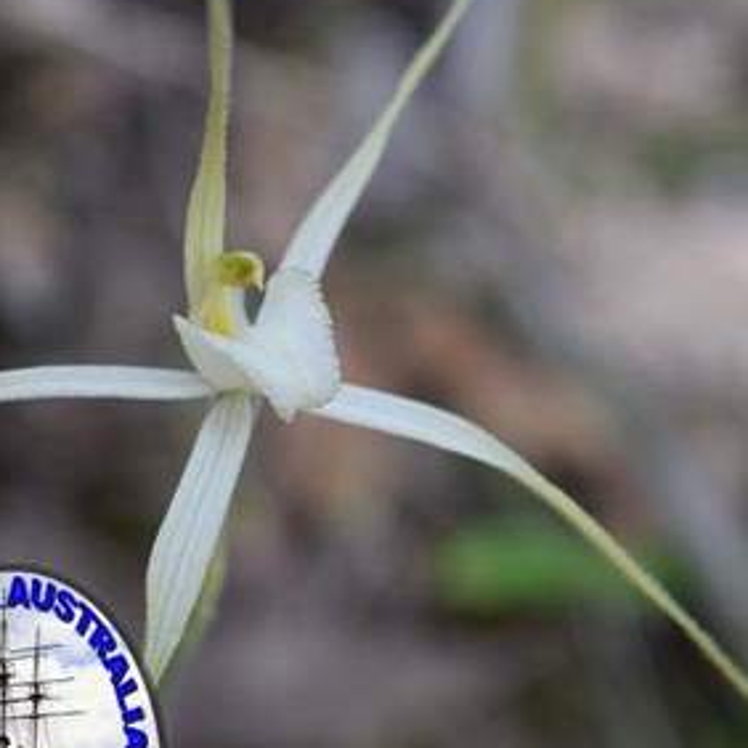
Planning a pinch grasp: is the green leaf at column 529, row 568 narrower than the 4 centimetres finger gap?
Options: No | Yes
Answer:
Yes
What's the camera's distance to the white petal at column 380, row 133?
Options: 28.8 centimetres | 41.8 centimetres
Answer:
28.8 centimetres
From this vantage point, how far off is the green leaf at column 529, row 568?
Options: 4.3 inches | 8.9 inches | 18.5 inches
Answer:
18.5 inches
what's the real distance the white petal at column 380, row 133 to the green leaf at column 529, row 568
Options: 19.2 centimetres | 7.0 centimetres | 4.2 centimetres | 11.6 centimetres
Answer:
19.2 centimetres
